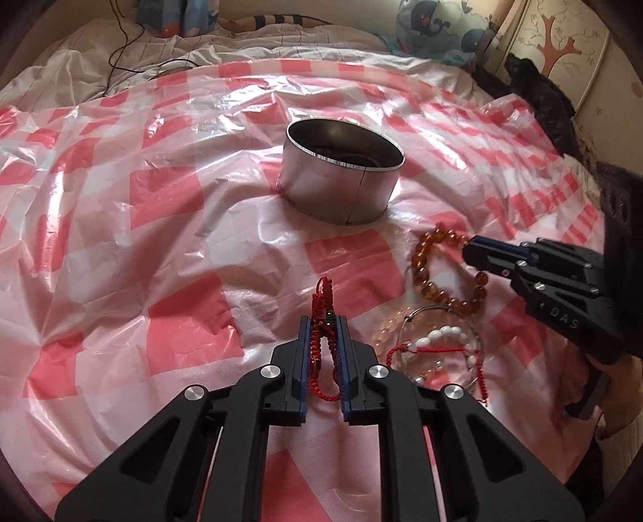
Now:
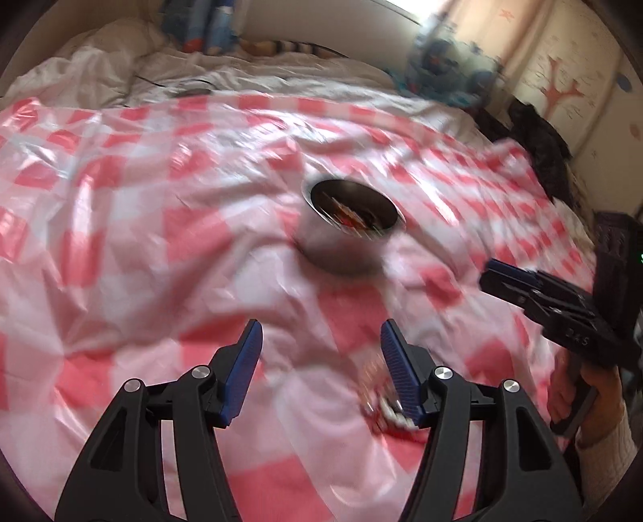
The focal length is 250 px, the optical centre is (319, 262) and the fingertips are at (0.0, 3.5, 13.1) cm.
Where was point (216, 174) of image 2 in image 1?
[189, 134]
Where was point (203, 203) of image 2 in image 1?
[174, 163]
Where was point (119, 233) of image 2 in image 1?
[87, 207]
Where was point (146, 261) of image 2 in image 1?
[109, 229]
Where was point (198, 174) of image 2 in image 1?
[171, 137]
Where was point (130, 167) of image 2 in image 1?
[102, 144]
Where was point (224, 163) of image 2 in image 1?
[199, 123]
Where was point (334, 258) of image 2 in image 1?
[326, 205]
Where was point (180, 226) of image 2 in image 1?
[149, 190]
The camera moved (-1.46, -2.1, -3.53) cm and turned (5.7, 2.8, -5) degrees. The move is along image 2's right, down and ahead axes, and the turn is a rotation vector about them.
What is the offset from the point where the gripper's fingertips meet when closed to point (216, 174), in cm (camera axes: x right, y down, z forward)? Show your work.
Match in image 1: (189, 134)
Lens distortion: too large to triangulate
Depth ~ 22.4 cm
Right of the camera ~ -10.4 cm
Down from the camera ~ -8.8 cm
From the fingertips = (right, down, depth) - fingertips = (-10.4, -8.8, 22.4) - (0.0, 3.5, 13.1) = (-10.4, -12.3, 9.3) cm
Between the fingers? no
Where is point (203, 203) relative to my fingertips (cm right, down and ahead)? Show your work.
Match in image 1: (174, 163)
Lens distortion: too large to triangulate
Depth ~ 20.3 cm
Right of the camera ~ -10.5 cm
Down from the camera ~ -5.4 cm
From the fingertips = (right, down, depth) - fingertips = (-10.5, -5.4, 20.3) - (0.0, 3.5, 13.1) = (-10.5, -8.9, 7.2) cm
Between the fingers? no
